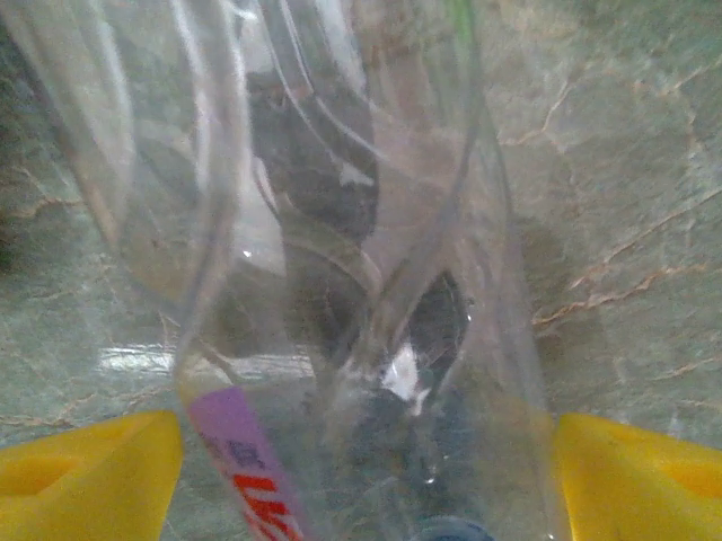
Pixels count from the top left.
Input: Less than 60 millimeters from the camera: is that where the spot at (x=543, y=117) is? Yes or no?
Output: No
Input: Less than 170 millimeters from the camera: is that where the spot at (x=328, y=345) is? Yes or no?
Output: Yes
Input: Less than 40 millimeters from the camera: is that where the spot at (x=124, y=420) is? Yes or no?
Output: No
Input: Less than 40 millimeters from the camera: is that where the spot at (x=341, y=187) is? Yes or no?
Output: No
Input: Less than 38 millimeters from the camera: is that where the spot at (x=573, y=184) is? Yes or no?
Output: No
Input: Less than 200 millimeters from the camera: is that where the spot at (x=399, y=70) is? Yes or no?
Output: Yes
